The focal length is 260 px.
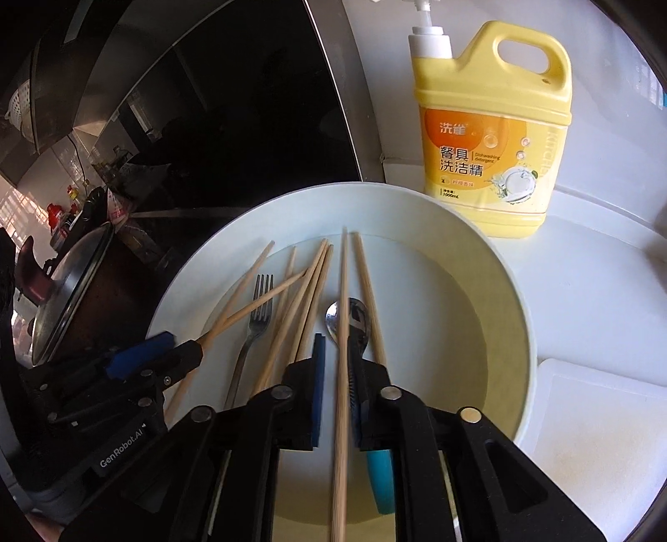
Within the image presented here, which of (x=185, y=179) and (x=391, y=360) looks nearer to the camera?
(x=391, y=360)

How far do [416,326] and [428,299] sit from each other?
0.085ft

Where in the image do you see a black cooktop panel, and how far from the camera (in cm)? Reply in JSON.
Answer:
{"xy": [259, 125], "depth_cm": 23.7}

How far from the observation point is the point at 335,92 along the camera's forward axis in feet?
0.590

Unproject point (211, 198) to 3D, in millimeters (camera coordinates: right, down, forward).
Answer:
(-217, -150, 395)

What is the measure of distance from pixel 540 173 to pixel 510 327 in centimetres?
14.4

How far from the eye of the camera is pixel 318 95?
0.611ft

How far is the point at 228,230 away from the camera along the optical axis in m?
0.236

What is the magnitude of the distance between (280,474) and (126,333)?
0.184 m

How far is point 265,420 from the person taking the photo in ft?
0.206

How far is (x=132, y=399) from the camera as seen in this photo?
0.077 m

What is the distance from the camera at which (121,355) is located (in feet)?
0.378

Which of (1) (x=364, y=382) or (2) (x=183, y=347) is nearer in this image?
(1) (x=364, y=382)

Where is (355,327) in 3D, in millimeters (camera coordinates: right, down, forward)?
(16, 32, 191)

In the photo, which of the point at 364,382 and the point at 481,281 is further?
the point at 481,281

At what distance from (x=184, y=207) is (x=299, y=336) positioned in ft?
1.454

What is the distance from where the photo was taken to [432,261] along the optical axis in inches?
8.38

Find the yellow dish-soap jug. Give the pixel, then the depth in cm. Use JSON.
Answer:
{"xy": [492, 138], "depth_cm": 14.8}

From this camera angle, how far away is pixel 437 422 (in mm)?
66
